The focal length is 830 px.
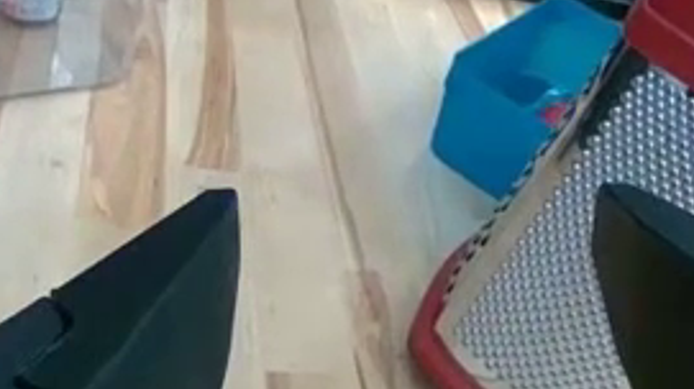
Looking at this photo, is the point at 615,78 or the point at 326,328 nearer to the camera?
the point at 615,78

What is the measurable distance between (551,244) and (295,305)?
5.37 inches

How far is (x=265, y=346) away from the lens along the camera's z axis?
1.279ft

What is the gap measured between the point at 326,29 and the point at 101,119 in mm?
207

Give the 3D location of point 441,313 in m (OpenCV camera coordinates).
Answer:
(0.043, 0.053, 0.390)

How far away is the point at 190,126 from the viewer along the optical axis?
1.589 feet

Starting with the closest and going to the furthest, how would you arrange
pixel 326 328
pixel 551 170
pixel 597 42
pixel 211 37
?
pixel 551 170, pixel 326 328, pixel 211 37, pixel 597 42

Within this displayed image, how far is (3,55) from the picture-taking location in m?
0.433

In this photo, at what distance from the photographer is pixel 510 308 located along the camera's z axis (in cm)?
35.2

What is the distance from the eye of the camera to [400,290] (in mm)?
441

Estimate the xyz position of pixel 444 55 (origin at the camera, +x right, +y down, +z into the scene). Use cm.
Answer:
(7.5, -10.8, 63.7)

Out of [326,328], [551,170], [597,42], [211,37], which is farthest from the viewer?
[597,42]

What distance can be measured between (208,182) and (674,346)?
38.4cm

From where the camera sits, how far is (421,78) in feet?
1.981

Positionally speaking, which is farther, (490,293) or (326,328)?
(326,328)

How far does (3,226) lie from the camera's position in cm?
39.4

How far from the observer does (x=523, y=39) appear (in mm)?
588

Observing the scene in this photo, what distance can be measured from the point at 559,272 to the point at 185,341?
268 mm

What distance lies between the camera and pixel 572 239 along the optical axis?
0.326 metres

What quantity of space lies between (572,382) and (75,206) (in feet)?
0.804

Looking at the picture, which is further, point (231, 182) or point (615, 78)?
point (231, 182)

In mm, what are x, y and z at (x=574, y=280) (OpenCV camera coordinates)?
(89, 33, 331)

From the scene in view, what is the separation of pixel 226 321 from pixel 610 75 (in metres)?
0.234
